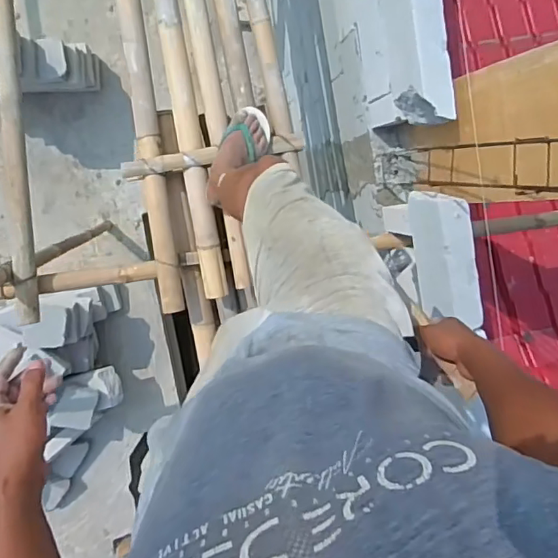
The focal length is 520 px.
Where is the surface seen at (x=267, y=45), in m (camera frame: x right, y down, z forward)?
(-0.028, -0.594, 1.258)

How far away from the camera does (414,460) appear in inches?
11.58

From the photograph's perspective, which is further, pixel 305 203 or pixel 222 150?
pixel 222 150

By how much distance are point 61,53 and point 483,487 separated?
2.63m

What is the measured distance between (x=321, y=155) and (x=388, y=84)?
88.7cm

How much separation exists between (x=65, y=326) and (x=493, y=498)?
251.2 centimetres

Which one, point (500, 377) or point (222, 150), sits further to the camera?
point (222, 150)

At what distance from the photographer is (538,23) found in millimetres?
2135

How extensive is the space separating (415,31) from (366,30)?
30.6cm

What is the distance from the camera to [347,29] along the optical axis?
149.5cm

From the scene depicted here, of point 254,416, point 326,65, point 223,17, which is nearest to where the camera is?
point 254,416

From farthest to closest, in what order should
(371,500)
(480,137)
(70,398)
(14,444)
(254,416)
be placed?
(70,398), (480,137), (14,444), (254,416), (371,500)

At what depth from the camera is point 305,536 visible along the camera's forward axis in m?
0.28

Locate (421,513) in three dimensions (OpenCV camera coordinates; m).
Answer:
(0.067, 0.108, 0.259)

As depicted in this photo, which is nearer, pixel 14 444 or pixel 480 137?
pixel 14 444

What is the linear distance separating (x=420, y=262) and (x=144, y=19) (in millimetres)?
950

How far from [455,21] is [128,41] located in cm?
155.0

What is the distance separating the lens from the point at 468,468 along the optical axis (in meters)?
0.28

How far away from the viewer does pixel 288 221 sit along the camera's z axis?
75.1 centimetres

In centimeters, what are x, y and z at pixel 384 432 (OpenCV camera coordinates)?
(6.5, 9.2, 33.4)

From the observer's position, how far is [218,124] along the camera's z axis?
130.3 cm

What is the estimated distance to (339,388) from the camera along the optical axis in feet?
1.40

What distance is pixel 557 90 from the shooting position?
958mm
